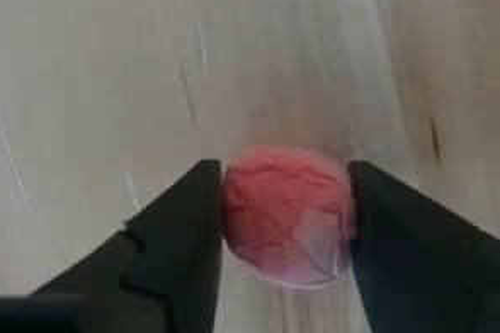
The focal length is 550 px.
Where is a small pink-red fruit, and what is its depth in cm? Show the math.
Location: (289, 214)
Edge pixels: (289, 146), (289, 287)
Span in pixels = 287 − 146 = 141 px
Real span ≈ 2.5 cm
Distance from the camera = focal length × real span / span in pixels = 550 × 2.5 / 141 = 9.8 cm
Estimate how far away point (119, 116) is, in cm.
10.9
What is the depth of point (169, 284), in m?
0.061
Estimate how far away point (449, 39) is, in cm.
10.7
